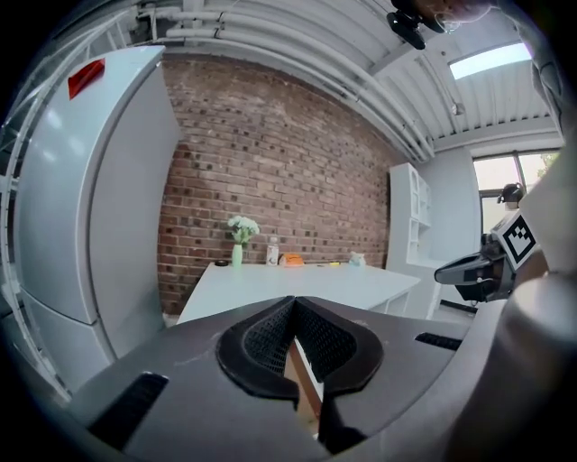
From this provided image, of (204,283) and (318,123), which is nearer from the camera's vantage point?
(204,283)

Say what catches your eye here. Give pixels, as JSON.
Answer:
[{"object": "fridge", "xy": [81, 208]}]

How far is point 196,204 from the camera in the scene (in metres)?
0.69

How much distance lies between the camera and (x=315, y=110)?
101.5cm

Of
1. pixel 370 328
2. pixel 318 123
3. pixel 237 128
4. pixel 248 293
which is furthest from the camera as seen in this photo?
pixel 318 123

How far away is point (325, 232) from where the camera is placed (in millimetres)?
1081

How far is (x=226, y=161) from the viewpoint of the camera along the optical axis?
0.75 meters

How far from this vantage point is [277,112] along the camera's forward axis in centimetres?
86.9

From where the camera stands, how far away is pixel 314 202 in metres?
1.03

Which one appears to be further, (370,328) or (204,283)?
(204,283)

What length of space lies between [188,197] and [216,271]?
0.46 meters

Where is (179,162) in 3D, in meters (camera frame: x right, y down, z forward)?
(-0.677, -0.406, 0.631)

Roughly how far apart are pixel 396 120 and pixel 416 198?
1.03m

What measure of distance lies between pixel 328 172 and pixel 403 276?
979 mm

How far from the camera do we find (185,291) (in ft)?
2.18

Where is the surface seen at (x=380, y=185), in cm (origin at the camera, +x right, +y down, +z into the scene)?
(103.0, -53.4, 141.6)

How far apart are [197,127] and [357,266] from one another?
153.2 cm

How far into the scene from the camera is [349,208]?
47.02 inches
